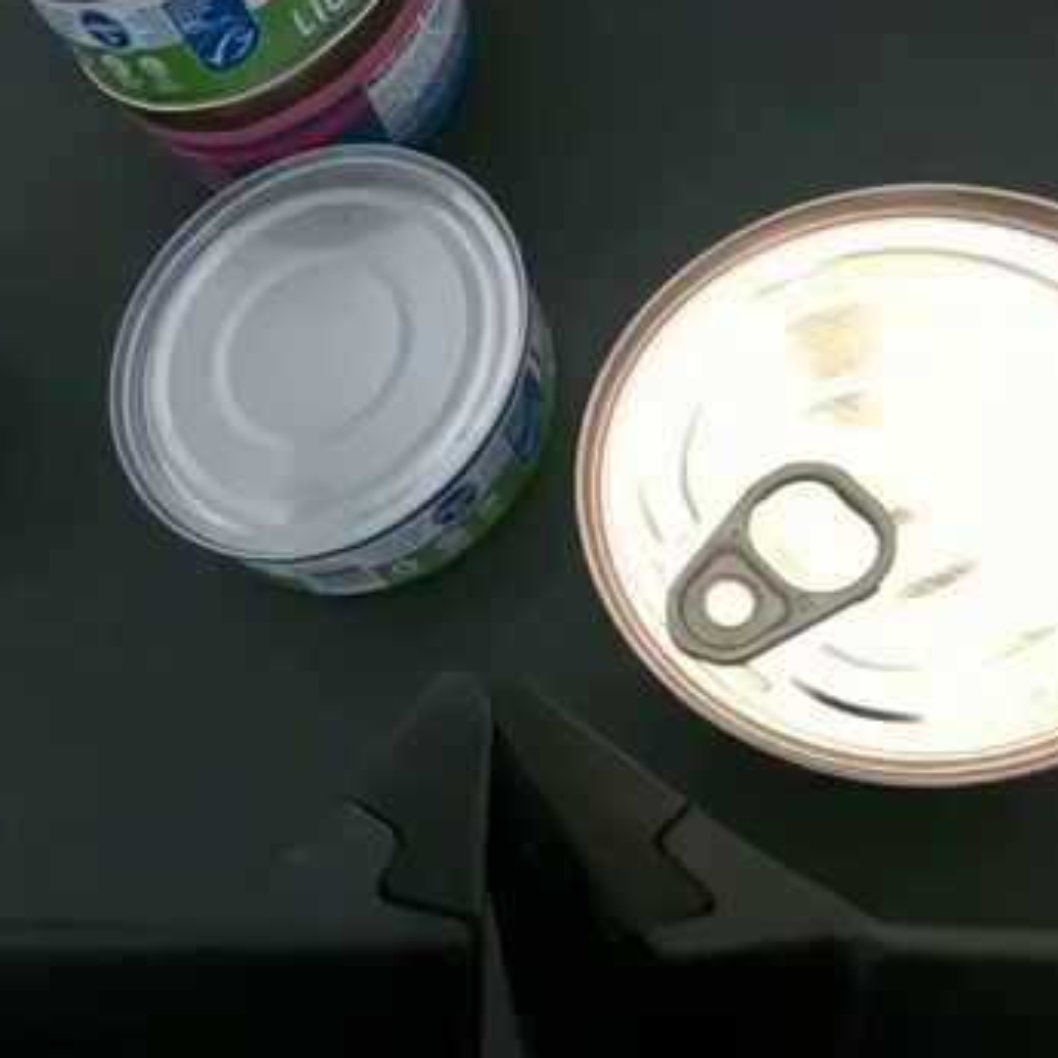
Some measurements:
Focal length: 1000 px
> How broad is the salmon tin at (335, 372) (cm)? Number only.
8.4
> I want to know how far the salmon tin at (335, 372) is from the camera. (in cm) Number only.
18.2
